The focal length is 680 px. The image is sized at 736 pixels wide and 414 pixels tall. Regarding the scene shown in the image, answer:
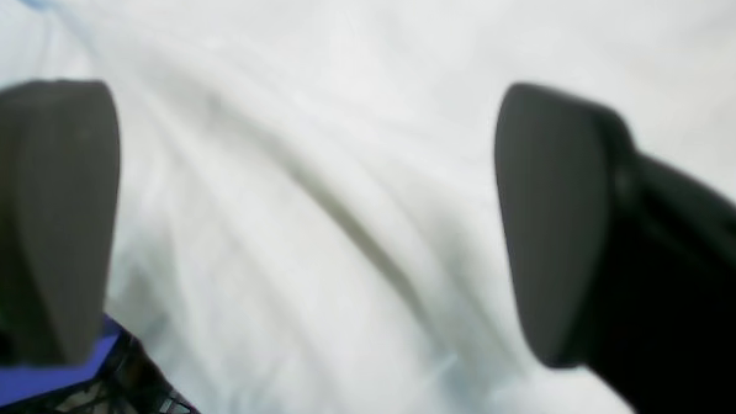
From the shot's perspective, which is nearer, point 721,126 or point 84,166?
point 84,166

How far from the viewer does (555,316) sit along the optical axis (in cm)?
9.6

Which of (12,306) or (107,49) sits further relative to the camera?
(107,49)

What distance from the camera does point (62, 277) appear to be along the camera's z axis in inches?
3.49

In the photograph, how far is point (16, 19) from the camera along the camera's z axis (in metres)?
0.24

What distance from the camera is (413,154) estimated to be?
213 millimetres

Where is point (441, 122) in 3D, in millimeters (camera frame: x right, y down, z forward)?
(22, -26, 212)

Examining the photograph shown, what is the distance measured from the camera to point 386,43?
0.705 feet

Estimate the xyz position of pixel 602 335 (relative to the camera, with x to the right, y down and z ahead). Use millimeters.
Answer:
(29, 16, 89)

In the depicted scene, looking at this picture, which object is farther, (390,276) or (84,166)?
(390,276)

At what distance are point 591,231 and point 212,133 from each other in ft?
0.53

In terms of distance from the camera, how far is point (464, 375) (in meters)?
0.21

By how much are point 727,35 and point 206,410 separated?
196 mm

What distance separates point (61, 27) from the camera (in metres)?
0.23

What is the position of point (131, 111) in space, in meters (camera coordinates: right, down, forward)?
(-0.083, -0.033, 0.228)

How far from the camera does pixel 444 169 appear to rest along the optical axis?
211mm

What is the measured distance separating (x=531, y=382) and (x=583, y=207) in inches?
5.26

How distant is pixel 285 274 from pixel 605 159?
150 mm

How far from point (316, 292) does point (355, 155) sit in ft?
0.15

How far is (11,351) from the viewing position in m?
0.09

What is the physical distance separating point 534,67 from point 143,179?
5.22 inches
